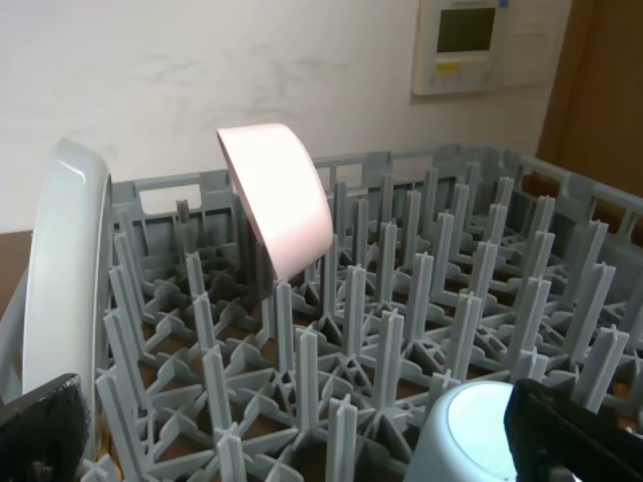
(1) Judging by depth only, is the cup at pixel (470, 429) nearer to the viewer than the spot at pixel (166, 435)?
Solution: yes
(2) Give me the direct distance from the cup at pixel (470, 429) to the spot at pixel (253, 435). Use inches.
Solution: 6.0
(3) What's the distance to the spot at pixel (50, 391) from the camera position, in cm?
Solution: 7.8
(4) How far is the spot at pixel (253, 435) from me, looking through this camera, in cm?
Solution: 27.8
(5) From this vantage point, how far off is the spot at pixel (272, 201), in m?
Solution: 0.266
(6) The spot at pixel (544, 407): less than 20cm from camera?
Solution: yes
